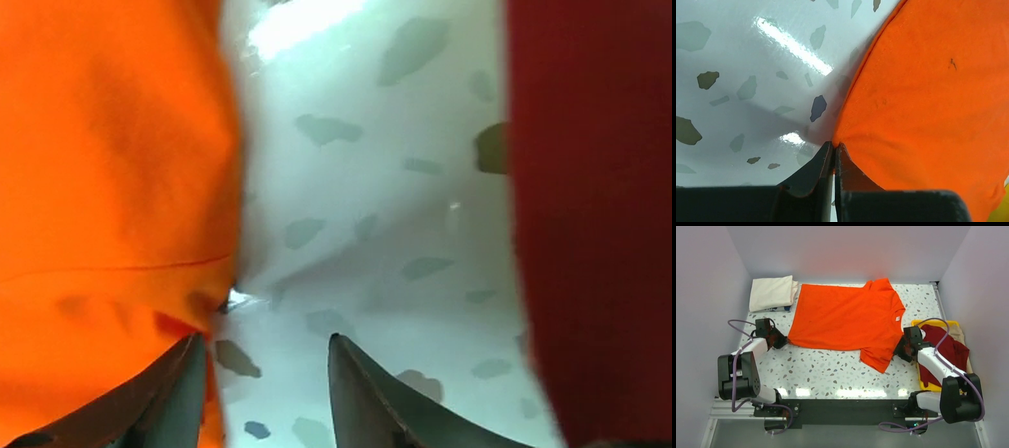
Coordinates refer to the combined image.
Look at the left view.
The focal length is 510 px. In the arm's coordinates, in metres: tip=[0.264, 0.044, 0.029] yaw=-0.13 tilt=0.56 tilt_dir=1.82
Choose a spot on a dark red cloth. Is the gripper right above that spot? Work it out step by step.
Dark red cloth: at (595, 161)
Where the gripper would land: (279, 318)
Gap right in the picture ≈ 0.084 m
Gap up in the picture ≈ 0.053 m
Picture right, in the arm's axes = (cos(yaw), sin(yaw)) = (cos(-0.13), sin(-0.13)) = (0.992, -0.130)
Picture up, in the arm's axes = (-sin(yaw), cos(yaw)) = (0.130, 0.992)
Move = gap right * picture right + gap up * picture up = 0.084 * (0.992, -0.130) + 0.053 * (0.130, 0.992) = (0.090, 0.042) m
Target = tip + move = (0.264, 0.044) + (0.090, 0.042) = (0.354, 0.086) m
Length of the move = sqrt(0.090^2 + 0.042^2) = 0.099 m
Lined up (within 0.02 m)? 0.099 >= 0.02, so no
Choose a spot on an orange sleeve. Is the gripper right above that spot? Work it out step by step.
Orange sleeve: at (29, 161)
Where the gripper would land: (279, 318)
Gap right in the picture ≈ -0.073 m
Gap up in the picture ≈ 0.051 m
Picture right, in the arm's axes = (cos(yaw), sin(yaw)) = (cos(-0.13), sin(-0.13)) = (0.992, -0.130)
Picture up, in the arm's axes = (-sin(yaw), cos(yaw)) = (0.130, 0.992)
Move = gap right * picture right + gap up * picture up = -0.073 * (0.992, -0.130) + 0.051 * (0.130, 0.992) = (-0.066, 0.060) m
Target = tip + move = (0.264, 0.044) + (-0.066, 0.060) = (0.198, 0.104) m
Length of the move = sqrt((-0.066)^2 + 0.060^2) = 0.089 m
Lined up (within 0.02 m)? 0.089 >= 0.02, so no
